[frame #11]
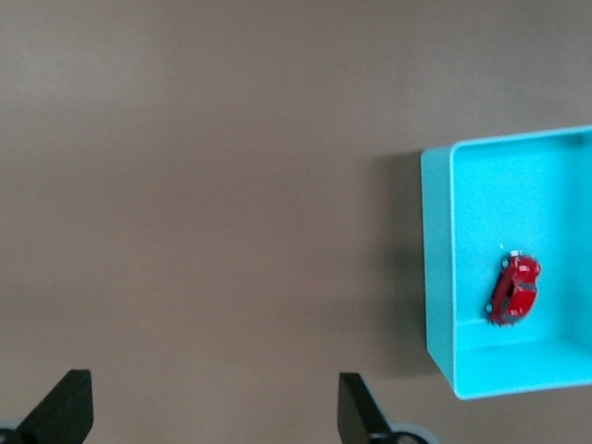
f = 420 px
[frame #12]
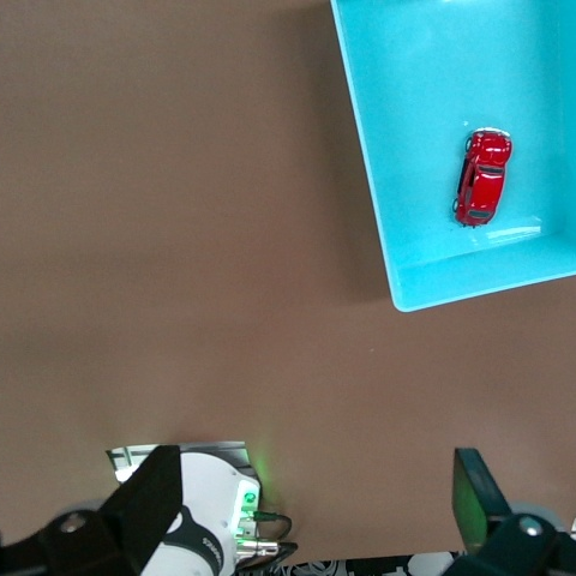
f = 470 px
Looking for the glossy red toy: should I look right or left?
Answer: right
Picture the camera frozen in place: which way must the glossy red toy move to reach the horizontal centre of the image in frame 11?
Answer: left
